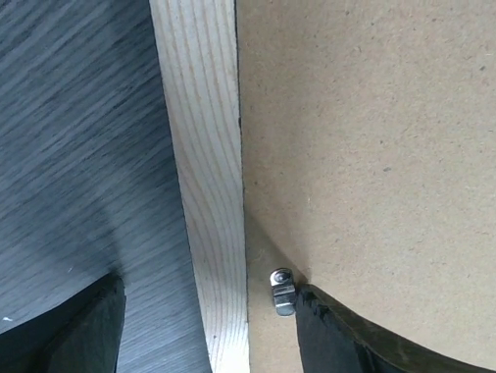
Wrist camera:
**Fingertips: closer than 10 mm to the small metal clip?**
no

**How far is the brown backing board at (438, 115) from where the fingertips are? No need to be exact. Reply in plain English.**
88 mm, roughly.

